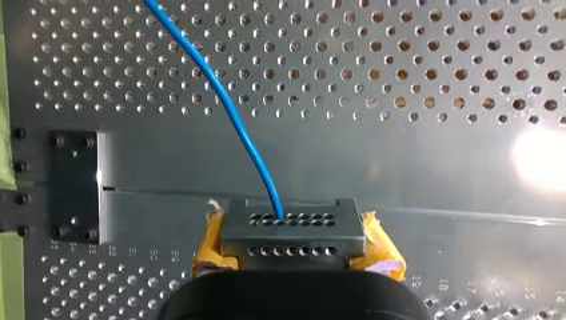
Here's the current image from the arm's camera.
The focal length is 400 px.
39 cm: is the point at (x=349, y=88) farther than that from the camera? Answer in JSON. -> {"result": false}
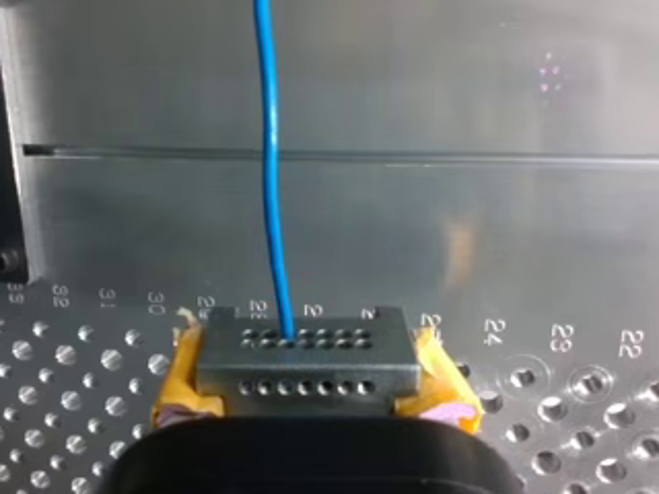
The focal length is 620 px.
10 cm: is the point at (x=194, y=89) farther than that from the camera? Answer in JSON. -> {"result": true}
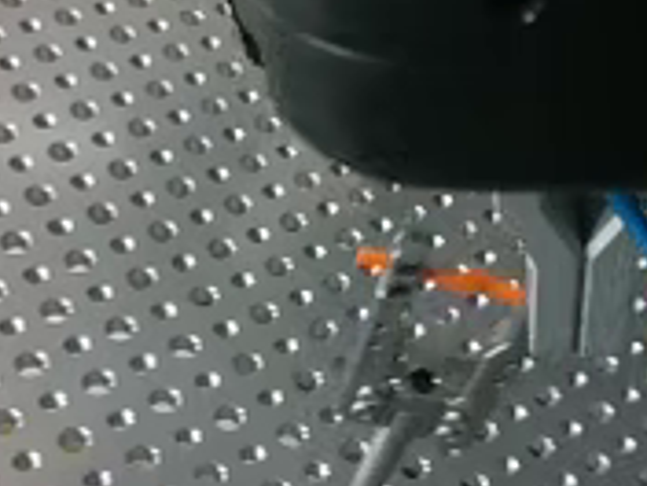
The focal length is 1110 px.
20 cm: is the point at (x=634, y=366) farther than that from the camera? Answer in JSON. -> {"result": true}
